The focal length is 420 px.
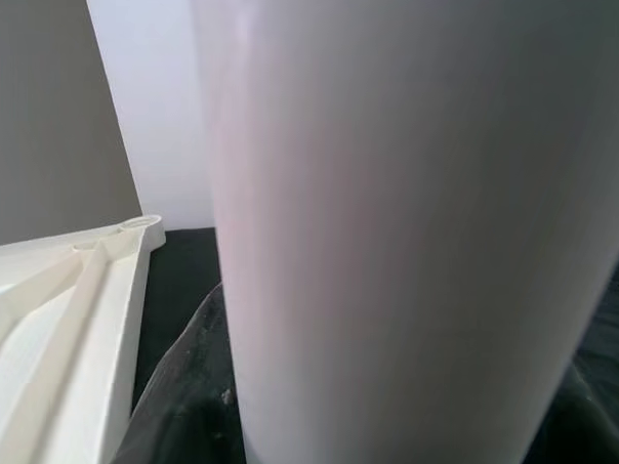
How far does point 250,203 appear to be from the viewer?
0.050 meters

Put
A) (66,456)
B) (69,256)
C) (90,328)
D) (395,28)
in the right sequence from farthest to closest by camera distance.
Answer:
(69,256), (90,328), (66,456), (395,28)

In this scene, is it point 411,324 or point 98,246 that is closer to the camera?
point 411,324

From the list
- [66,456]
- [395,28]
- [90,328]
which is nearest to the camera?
[395,28]

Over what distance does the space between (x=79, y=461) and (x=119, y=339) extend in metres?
0.106

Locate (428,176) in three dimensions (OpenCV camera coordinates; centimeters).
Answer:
(1.2, -0.6, 4.3)

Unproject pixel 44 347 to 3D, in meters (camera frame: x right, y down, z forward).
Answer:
(-0.195, 0.085, 0.306)

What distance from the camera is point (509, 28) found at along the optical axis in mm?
38

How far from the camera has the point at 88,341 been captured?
32.4cm

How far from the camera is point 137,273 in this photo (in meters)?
0.431

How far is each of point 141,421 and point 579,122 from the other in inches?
2.48

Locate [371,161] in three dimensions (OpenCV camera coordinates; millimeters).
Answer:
(6, -7, 43)

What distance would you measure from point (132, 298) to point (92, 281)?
0.071m

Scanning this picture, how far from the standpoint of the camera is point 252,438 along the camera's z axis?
0.063 m

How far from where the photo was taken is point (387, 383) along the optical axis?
5.6 centimetres

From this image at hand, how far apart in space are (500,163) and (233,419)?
5.0cm

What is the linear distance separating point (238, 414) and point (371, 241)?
3.5 cm

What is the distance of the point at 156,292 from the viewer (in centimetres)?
42.1

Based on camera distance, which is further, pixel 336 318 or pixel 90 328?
pixel 90 328

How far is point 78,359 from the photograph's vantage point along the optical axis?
0.991 feet

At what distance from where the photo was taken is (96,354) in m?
0.304

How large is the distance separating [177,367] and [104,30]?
65.9cm

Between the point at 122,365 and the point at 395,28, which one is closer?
the point at 395,28
